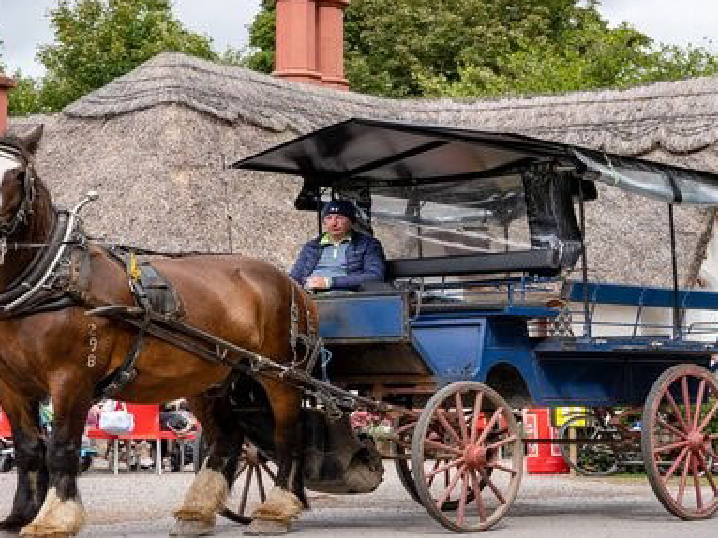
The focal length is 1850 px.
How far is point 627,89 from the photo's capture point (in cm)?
3234

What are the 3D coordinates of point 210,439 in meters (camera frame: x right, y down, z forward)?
(-1.02, 1.17, 12.71)

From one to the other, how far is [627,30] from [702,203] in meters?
39.2

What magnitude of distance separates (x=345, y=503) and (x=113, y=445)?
269 inches

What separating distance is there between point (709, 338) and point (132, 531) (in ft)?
53.7

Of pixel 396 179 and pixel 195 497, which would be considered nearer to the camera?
pixel 195 497

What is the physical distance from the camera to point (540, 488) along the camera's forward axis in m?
18.8

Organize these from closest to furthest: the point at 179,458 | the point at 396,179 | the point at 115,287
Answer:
the point at 115,287 → the point at 396,179 → the point at 179,458

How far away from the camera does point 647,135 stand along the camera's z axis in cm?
3021

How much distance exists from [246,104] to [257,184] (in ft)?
8.62

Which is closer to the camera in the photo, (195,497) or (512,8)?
(195,497)

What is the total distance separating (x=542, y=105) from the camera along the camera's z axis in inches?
1281

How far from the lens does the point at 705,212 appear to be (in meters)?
28.9

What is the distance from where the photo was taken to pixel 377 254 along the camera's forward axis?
13.6 meters

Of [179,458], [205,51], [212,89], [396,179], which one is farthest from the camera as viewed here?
[205,51]

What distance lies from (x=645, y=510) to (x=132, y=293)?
5.46 metres

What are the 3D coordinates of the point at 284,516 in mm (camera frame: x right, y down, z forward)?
(-493, 1627, 12148)

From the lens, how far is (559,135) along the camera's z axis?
3134 cm

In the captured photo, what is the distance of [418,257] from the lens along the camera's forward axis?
14.3m

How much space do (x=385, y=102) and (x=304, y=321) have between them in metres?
21.2

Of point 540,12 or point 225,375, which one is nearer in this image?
point 225,375

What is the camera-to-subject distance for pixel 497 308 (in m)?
12.9

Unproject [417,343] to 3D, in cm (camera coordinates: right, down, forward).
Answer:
(41, 52, 1291)
